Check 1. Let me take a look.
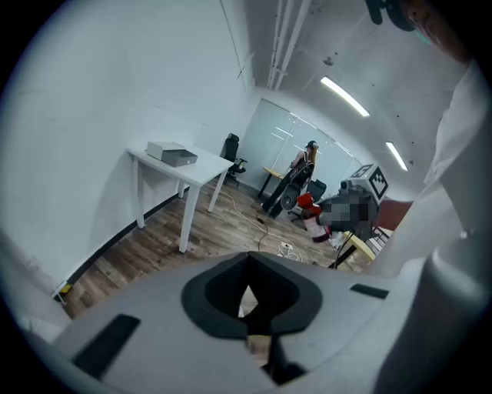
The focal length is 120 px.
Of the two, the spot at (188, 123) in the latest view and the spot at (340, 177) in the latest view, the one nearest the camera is the spot at (188, 123) in the latest view.
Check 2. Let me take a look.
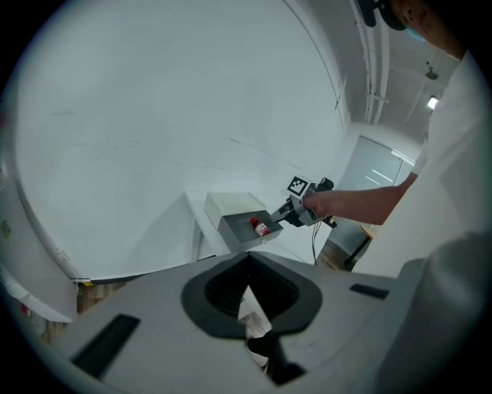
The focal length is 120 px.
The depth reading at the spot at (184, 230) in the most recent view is sixty-four centimetres.
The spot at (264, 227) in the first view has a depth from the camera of one hundred eighty centimetres.
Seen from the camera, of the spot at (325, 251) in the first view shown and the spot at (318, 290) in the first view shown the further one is the spot at (325, 251) in the first view shown.
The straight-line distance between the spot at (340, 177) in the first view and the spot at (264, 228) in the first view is three hundred thirteen centimetres.
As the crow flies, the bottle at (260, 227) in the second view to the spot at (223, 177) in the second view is thirty-six centimetres.
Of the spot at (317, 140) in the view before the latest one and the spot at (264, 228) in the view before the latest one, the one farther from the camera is the spot at (317, 140) in the view before the latest one.
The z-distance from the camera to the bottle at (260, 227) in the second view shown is forty-three centimetres.
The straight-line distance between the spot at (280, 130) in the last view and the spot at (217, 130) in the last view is forty-eight centimetres.
